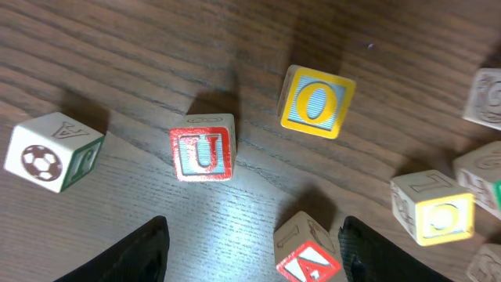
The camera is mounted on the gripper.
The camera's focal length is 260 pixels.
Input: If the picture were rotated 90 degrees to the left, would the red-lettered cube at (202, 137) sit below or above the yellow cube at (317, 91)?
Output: Below
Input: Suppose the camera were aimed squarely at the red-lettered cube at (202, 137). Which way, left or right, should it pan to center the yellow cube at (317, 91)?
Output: Right
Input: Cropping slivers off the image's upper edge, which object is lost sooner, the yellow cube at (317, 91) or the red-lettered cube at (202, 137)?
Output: The yellow cube
